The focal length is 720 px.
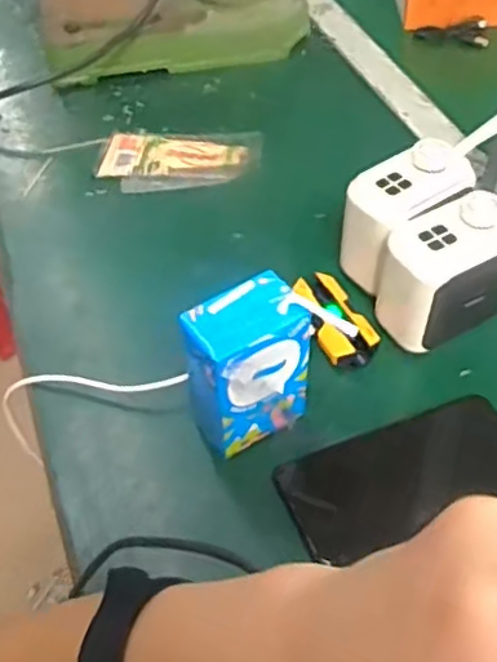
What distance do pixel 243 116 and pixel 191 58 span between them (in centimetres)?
10.5

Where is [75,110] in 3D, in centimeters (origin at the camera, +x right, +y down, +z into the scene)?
(-17.2, -22.0, 73.2)

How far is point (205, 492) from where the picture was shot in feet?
1.53

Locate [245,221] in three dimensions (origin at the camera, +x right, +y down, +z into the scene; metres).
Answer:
(-0.002, -0.092, 0.615)

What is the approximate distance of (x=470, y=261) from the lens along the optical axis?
0.46 metres

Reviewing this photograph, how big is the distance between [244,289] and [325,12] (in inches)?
20.78

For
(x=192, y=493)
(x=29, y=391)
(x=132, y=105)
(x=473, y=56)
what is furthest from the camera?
(x=473, y=56)

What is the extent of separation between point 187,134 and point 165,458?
1.131ft

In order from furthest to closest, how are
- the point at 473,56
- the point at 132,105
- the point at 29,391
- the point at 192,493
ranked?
the point at 473,56 > the point at 132,105 > the point at 29,391 > the point at 192,493

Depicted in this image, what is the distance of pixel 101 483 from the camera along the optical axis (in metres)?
0.46

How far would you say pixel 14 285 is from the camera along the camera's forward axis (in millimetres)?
584

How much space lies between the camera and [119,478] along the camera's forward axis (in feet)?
1.52

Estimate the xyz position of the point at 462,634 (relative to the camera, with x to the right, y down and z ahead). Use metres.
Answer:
(0.043, 0.061, 0.142)

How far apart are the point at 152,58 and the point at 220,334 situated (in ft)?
1.53

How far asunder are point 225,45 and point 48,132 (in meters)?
0.21

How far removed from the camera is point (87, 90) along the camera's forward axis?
75.8 centimetres

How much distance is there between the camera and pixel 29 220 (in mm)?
625

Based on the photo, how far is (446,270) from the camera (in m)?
0.46

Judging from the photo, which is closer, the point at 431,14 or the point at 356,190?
the point at 356,190

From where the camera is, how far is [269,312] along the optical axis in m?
0.41

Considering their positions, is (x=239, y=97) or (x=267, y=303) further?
(x=239, y=97)

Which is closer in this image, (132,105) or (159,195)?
(159,195)

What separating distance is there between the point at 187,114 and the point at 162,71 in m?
0.08
